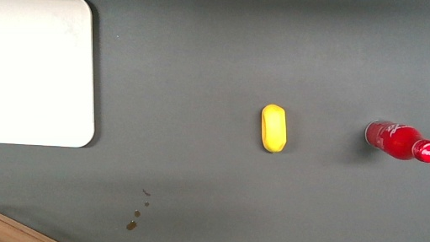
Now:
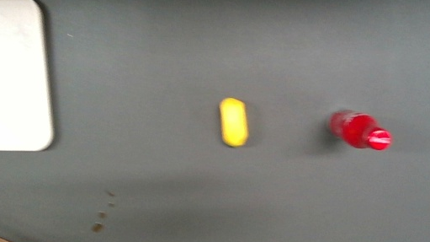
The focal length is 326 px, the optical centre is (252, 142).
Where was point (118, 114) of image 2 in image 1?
[159, 115]
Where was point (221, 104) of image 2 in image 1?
[263, 110]
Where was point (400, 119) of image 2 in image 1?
out of view
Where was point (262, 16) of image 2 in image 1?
[307, 26]
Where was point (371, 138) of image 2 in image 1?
[422, 151]
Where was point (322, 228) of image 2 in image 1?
[354, 236]
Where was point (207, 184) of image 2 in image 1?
[243, 188]
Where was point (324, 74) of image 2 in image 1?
[364, 85]
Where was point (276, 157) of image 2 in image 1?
[312, 164]
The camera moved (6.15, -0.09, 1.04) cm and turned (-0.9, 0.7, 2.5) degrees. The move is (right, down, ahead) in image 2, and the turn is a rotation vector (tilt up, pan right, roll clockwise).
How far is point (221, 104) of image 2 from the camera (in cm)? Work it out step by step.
Match in image 1: (263, 110)
Lens distortion: small
Without the rotation = (263, 110) rotated by (0.9, -0.7, -2.5) degrees = (258, 104)
Parallax in x = 258 - 221 = 37 px
Pixels from centre = 258 - 252 = 6 px
Depth = (focal length * move right - pixels from centre * move ahead) / parallax = (326 * 6.15 - 6 * 1.04) / 37 = (2004.9 - 6.24) / 37 = 1998.66 / 37 = 54.0 cm
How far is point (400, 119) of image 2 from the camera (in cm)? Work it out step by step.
Match in image 1: out of view, so can't triangulate
Depth by eye ~ 57.7 cm
